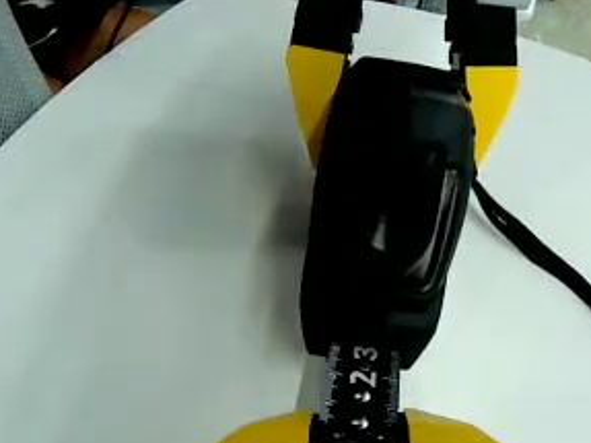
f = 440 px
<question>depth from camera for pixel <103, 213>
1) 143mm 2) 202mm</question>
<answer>2</answer>
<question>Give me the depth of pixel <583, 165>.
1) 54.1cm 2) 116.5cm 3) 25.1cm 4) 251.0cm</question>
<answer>3</answer>
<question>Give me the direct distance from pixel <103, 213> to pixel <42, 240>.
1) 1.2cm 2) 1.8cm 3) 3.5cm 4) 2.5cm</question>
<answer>3</answer>
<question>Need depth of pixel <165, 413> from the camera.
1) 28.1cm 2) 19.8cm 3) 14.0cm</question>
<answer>3</answer>
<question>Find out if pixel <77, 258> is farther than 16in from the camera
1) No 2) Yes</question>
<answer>1</answer>
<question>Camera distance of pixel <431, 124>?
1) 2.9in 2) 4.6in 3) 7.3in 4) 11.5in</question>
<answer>2</answer>
